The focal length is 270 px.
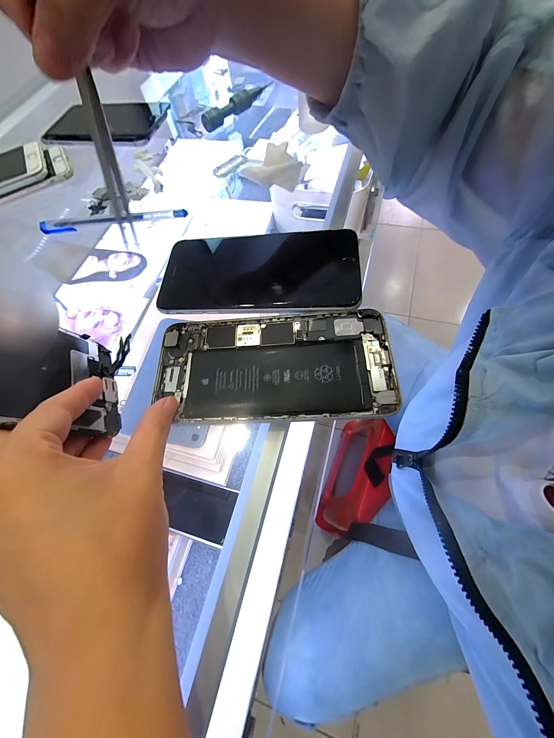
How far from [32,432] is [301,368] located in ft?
0.449

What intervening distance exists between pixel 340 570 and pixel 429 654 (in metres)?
0.136

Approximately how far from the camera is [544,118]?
0.176 metres

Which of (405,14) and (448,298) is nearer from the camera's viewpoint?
(405,14)

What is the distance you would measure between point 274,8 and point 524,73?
0.554ft

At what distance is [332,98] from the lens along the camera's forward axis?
20.9cm

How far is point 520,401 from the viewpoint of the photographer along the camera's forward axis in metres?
0.173

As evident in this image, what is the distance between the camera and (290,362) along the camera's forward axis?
181 mm

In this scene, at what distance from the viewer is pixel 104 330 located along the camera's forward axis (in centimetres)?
49.9

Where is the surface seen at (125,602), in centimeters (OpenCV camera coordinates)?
(-5.4, 8.3, 9.6)

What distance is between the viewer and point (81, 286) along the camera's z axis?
0.548m

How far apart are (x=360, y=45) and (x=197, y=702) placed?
0.367m

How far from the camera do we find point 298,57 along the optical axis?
0.575 ft

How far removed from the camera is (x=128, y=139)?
0.324 metres

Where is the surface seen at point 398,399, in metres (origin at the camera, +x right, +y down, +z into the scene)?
(0.073, 0.018, 0.163)

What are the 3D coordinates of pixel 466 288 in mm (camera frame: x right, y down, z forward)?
(754, -318, 1081)

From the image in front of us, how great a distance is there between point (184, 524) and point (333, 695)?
0.968 ft

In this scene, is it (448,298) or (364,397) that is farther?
(448,298)

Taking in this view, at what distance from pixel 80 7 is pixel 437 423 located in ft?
1.064

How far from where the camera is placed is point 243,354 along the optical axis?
188 mm

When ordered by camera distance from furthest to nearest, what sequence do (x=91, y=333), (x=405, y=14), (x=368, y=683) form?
(x=91, y=333) → (x=368, y=683) → (x=405, y=14)

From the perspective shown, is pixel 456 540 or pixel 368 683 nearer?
pixel 456 540

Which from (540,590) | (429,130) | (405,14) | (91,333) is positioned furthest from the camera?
(91,333)
